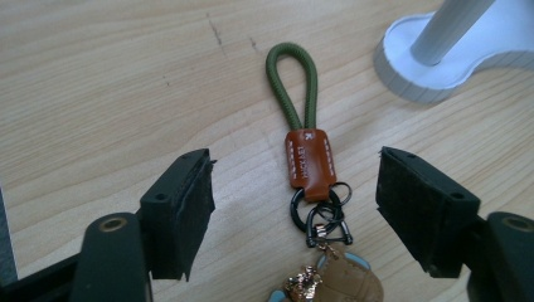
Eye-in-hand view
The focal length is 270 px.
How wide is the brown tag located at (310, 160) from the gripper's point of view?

approx. 2.5 cm

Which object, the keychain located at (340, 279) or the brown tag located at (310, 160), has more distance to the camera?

the brown tag

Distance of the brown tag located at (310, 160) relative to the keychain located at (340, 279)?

approx. 6.1 cm

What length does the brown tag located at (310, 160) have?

approx. 4.1 cm

